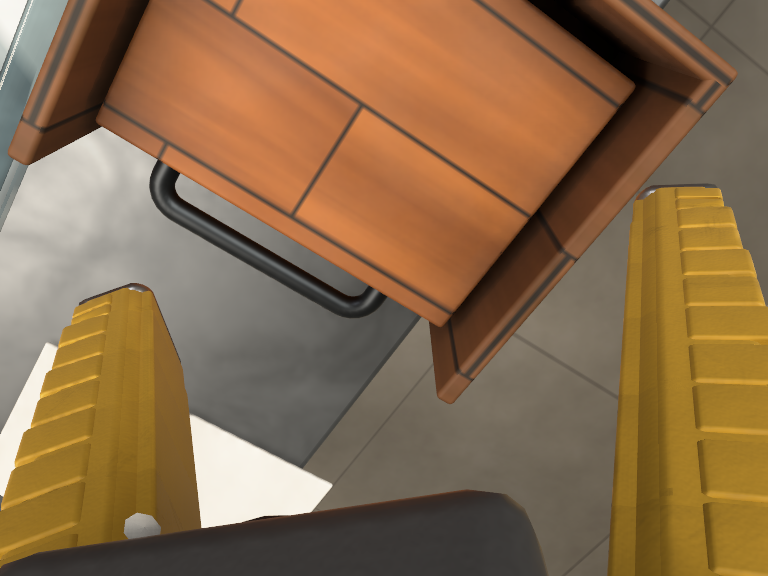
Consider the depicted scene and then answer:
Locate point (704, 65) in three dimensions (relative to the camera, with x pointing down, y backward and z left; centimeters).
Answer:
(-6.7, -19.5, -9.7)

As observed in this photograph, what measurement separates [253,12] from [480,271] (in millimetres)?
125

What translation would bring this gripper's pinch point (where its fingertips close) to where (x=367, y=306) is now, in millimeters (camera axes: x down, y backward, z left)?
(9, -109, 10)

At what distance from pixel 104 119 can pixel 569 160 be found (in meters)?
0.169

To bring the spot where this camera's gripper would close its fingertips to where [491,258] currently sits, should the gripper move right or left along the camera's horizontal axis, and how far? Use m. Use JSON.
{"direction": "right", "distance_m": 0.040}

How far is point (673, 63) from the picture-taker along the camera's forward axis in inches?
8.09

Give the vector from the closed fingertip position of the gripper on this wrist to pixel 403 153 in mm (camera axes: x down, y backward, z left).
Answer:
(-48, -66, -5)

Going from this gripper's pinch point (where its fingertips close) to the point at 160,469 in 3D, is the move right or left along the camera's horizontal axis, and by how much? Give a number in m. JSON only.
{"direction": "left", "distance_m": 0.038}

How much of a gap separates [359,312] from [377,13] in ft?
0.399

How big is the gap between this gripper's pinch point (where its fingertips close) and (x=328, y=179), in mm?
84

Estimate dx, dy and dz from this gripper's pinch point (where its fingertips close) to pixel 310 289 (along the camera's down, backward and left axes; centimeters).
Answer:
(0.2, -10.6, 3.4)

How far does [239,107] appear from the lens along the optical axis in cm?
22.9

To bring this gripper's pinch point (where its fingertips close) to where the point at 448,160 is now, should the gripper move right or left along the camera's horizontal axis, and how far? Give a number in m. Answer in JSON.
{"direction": "right", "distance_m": 0.021}

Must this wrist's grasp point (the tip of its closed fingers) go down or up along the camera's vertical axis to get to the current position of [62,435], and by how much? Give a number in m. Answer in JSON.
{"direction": "down", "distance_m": 0.025}

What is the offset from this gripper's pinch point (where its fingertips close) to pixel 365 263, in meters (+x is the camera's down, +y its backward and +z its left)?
(-0.009, -0.086, 0.010)

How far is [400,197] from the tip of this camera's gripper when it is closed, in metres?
0.081

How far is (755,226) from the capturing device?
1.138 m

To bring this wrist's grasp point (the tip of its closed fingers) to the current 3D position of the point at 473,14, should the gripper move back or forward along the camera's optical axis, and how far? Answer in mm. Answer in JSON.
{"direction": "forward", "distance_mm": 46}

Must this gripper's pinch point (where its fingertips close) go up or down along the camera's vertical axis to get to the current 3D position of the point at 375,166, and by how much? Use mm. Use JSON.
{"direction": "up", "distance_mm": 44}

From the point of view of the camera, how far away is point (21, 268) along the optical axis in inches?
12.89
